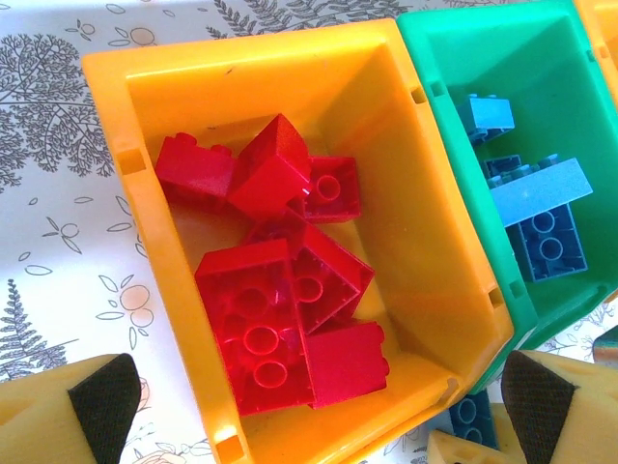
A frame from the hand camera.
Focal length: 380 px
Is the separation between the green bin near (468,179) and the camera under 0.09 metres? Nope.
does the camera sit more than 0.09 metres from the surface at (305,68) Yep.
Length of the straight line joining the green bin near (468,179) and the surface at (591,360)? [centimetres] Roughly 22.3 centimetres.
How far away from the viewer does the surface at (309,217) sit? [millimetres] Roughly 189 millimetres.
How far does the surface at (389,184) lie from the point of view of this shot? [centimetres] Roughly 17.4 centimetres.
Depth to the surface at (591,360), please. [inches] Roughly 11.0 inches.
